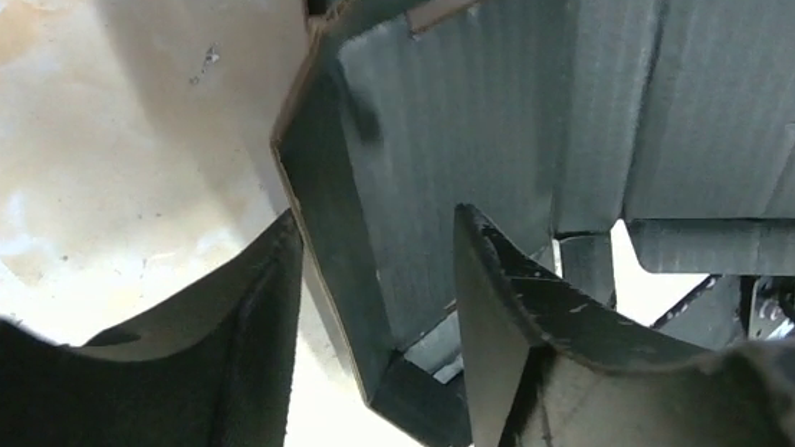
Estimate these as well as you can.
Query: whats the distance to the black matte cardboard box blank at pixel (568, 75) from the gripper fingers
Answer in a sentence.
Result: The black matte cardboard box blank sits 9.2 cm from the gripper's fingertips.
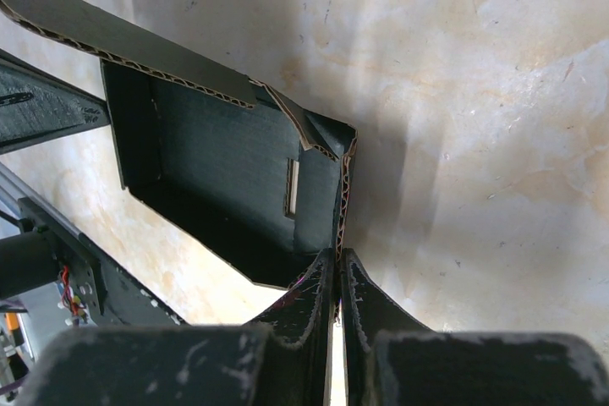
Query: whats the distance to the black matte cardboard box blank at pixel (235, 161) from the gripper fingers
Answer in a sentence.
Result: The black matte cardboard box blank at pixel (235, 161) sits 8.3 cm from the gripper's fingertips.
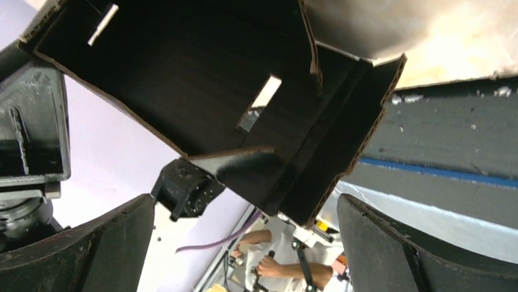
Query: whats the distance to the black matte cardboard box blank from the gripper fingers
Answer in a sentence.
Result: The black matte cardboard box blank sits 9.1 cm from the gripper's fingertips.
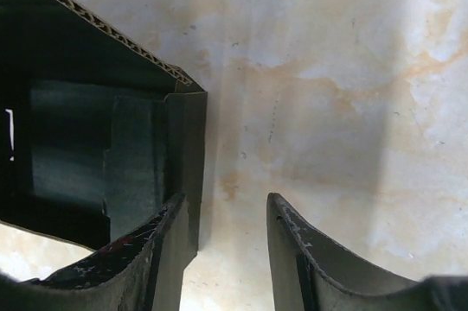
Query: whats the distance to the black matte cardboard box blank from the gripper fingers
Answer in a sentence.
Result: The black matte cardboard box blank sits 9.3 cm from the gripper's fingertips.
